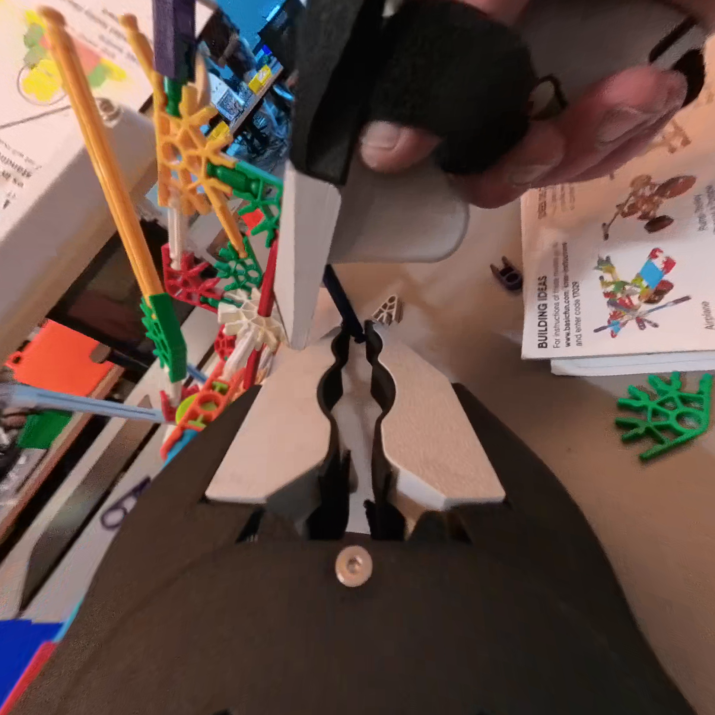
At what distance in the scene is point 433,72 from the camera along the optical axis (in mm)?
65

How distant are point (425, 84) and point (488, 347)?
128 mm

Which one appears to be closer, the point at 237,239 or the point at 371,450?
the point at 237,239

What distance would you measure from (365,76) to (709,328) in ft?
0.46

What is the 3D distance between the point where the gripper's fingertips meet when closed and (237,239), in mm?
67

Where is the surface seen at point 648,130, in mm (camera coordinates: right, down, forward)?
(91, -71, 94)

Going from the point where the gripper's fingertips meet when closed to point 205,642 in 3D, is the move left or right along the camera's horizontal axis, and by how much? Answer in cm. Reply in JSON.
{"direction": "left", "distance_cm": 2.1}

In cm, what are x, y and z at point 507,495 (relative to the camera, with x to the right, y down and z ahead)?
(3.2, 2.9, 6.4)

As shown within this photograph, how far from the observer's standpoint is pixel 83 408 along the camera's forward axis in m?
0.22

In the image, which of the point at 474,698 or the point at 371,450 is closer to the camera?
the point at 474,698

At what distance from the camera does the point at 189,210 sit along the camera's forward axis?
98mm

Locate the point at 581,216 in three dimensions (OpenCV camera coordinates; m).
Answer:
(0.114, -0.072, 0.153)

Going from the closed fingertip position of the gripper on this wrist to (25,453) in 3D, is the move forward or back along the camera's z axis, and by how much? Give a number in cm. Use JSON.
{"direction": "forward", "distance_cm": 141.5}

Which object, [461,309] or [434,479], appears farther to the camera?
[461,309]

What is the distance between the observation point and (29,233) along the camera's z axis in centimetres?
14.5

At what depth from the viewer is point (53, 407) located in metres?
0.20

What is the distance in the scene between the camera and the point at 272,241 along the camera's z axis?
0.11 metres

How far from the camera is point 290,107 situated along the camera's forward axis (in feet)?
13.28

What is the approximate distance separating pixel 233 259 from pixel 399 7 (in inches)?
3.43

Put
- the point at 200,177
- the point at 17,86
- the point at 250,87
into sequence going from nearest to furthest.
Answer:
the point at 200,177
the point at 17,86
the point at 250,87

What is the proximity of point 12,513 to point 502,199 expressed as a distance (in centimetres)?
207.3

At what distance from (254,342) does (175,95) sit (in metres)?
0.08

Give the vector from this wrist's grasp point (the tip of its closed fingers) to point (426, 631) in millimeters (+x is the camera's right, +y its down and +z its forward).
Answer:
(10, 54, -109)

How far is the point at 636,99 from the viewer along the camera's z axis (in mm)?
80

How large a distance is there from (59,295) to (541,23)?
241mm

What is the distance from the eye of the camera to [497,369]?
157mm

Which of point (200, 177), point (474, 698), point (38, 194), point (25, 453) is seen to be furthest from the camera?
point (25, 453)
